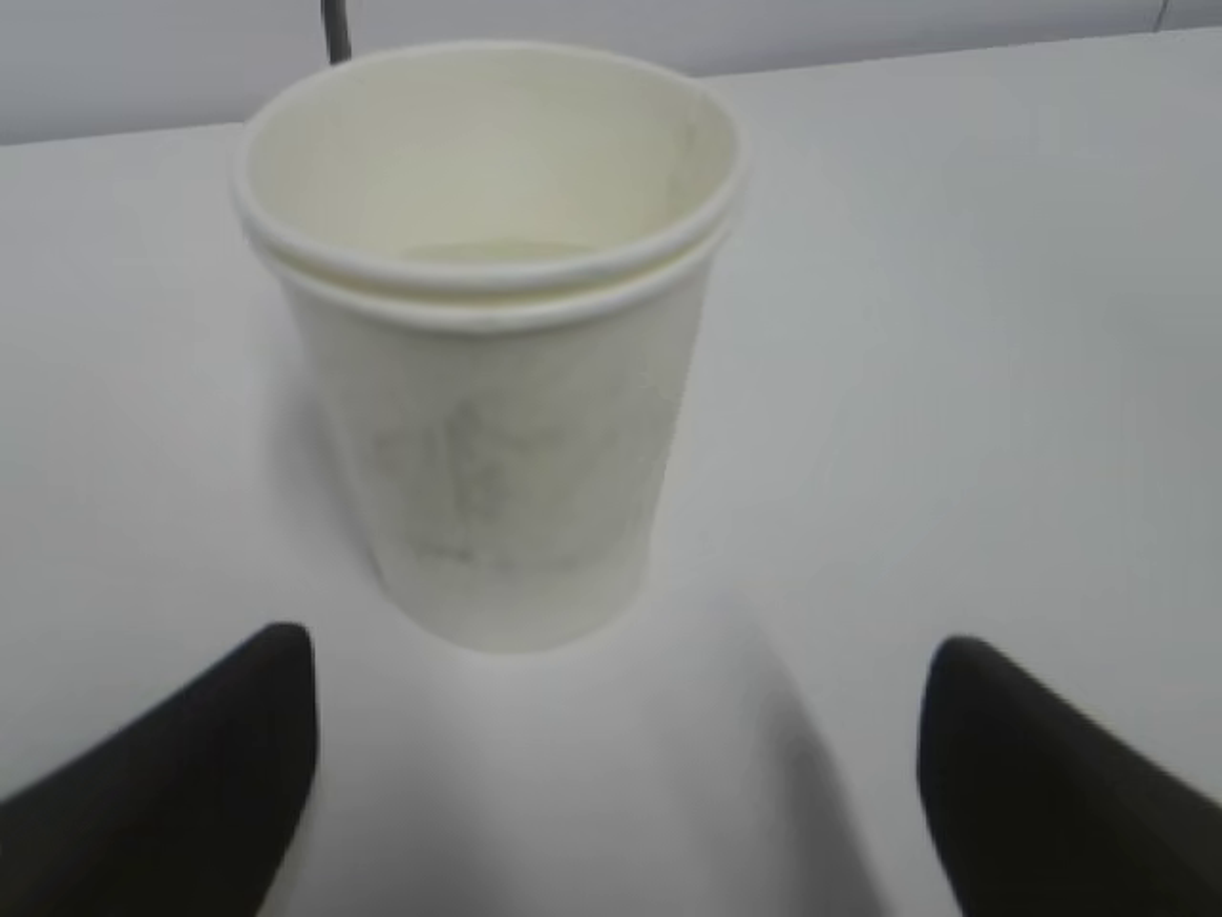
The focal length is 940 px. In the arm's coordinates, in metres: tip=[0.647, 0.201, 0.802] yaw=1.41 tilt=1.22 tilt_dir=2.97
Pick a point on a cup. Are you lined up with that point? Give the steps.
Cup: pixel (499, 383)
Spot straight below the gripper: (619, 803)
Offset right in the picture ≈ -0.016 m
Offset up in the picture ≈ 0.019 m
Picture right, in the arm's axes = (cos(yaw), sin(yaw)) = (cos(1.41), sin(1.41)) = (0.160, 0.987)
Picture up, in the arm's axes = (-sin(yaw), cos(yaw)) = (-0.987, 0.160)
Move = offset right × picture right + offset up × picture up = -0.016 × (0.160, 0.987) + 0.019 × (-0.987, 0.160) = (-0.021, -0.013) m
Target = tip + move = (0.647, 0.201) + (-0.021, -0.013) = (0.626, 0.188) m
Distance to move = √((-0.021)² + (-0.013)²) = 0.025 m
Lined up (within 0.02 m)? 0.025 ≥ 0.02, so no
